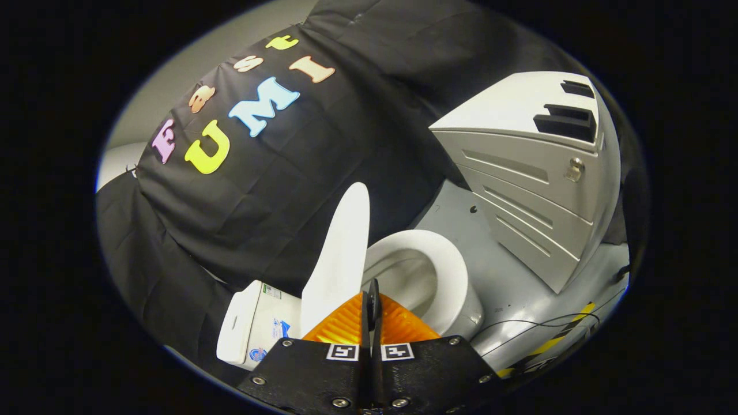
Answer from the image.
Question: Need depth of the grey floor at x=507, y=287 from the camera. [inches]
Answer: 19.6 in

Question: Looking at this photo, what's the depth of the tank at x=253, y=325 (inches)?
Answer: 11.2 in

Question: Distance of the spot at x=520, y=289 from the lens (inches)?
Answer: 17.8 in

